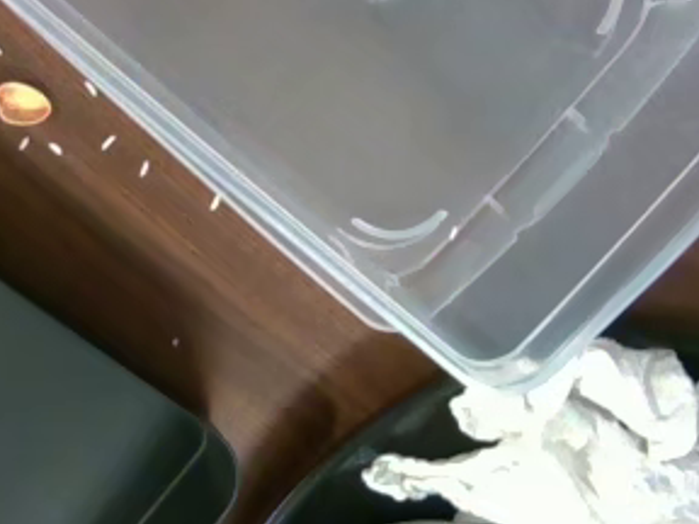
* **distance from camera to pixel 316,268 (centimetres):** 22.9
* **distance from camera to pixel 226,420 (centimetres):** 33.0
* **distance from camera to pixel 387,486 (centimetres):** 33.5
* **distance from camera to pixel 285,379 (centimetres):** 33.3
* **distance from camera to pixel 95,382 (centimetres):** 31.1
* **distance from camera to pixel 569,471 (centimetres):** 32.7
